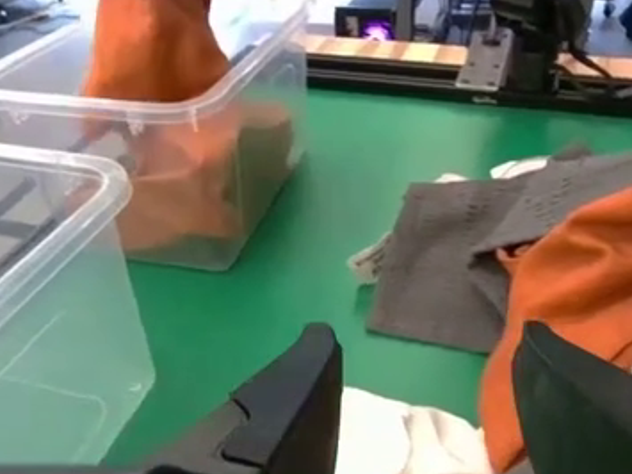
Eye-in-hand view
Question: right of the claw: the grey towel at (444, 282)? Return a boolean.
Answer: True

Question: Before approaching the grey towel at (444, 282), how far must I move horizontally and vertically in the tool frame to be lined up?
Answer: 4.0 cm to the right, 10.6 cm down

